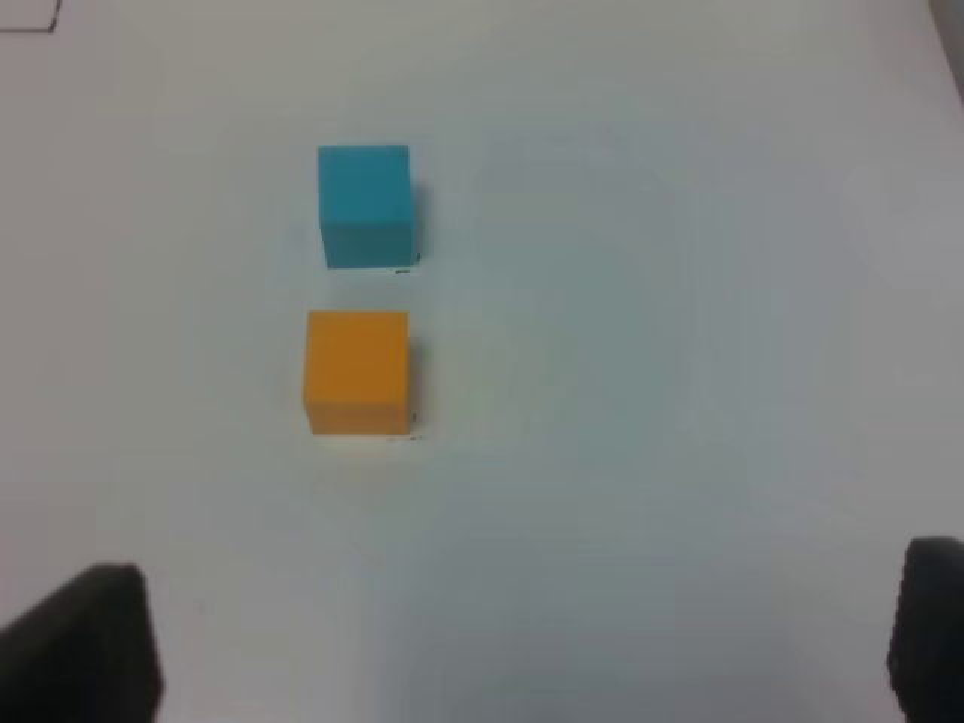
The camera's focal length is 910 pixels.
Operator: Does the gripper lie to the right of the orange cube at pixel 356,350 in the frame?
Options: No | Yes
Robot: Yes
Operator: Is the matte blue cube at pixel 366,204 offset to the left relative to the end effector?
Options: No | Yes
Robot: Yes
Operator: Image question: is the matte blue cube at pixel 366,204 up or down from the orange cube at pixel 356,350?
Options: down | up
Robot: up
